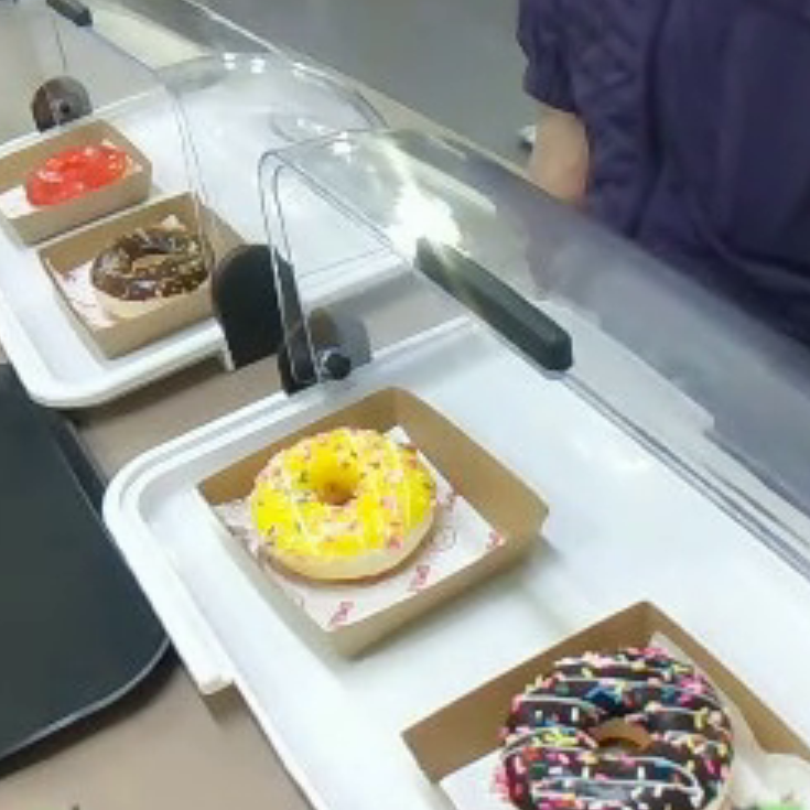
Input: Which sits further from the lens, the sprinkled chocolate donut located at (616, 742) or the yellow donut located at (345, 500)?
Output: The yellow donut.
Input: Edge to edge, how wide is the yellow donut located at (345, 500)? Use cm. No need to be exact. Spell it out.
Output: Nine centimetres.
